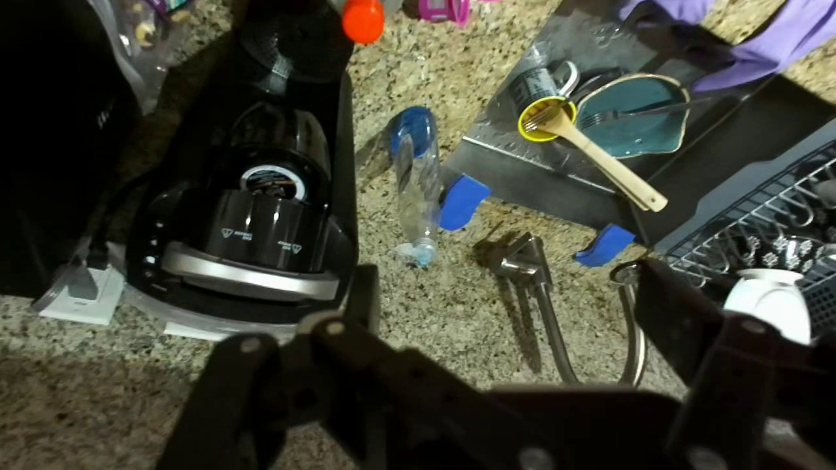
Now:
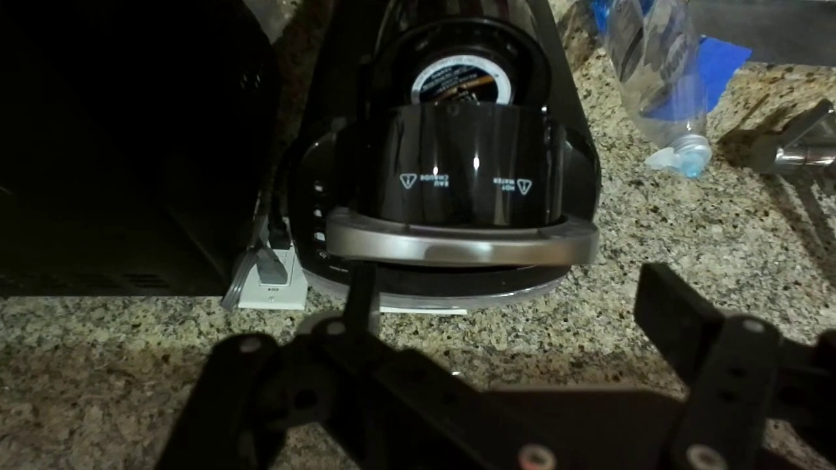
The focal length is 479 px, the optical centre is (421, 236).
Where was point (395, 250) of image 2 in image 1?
[211, 271]
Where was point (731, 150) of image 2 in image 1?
[481, 254]
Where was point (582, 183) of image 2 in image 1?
[340, 253]
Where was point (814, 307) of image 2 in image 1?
[510, 370]
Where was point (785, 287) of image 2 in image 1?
[495, 354]
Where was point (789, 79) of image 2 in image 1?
[515, 213]
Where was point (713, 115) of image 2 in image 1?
[469, 227]
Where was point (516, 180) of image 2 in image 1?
[292, 244]
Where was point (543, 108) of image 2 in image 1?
[325, 205]
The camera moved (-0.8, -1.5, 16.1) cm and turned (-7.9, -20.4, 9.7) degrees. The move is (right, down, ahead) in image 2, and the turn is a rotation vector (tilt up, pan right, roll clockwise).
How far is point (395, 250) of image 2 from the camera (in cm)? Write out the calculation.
In image 1: (211, 271)
Lens distortion: small
With the camera's turn undone = (211, 271) rotated by (7.9, 20.4, -9.7) degrees = (396, 223)
Shift in y = 223 - 250 = -27 px
Pixels from centre = 223 - 236 = -13 px
Depth = (focal length × move down - pixels from centre × move ahead) / shift = (479 × (-1.5) - (-13) × 16.1) / (-27) = (-718.5 - (-209.3)) / (-27) = -509.2 / (-27) = 18.9 cm
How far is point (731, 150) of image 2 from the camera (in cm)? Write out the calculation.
In image 1: (481, 254)
Lens distortion: small
With the camera's turn undone = (481, 254) rotated by (7.9, 20.4, -9.7) degrees = (668, 158)
Shift in x = 668 - 731 = -63 px
Pixels from centre = 668 - 421 = 247 px
Depth = (focal length × move right - pixels from centre × move ahead) / shift = (479 × (-0.8) - 247 × 16.1) / (-63) = (-383.2 - 3976.7) / (-63) = -4359.9 / (-63) = 69.2 cm
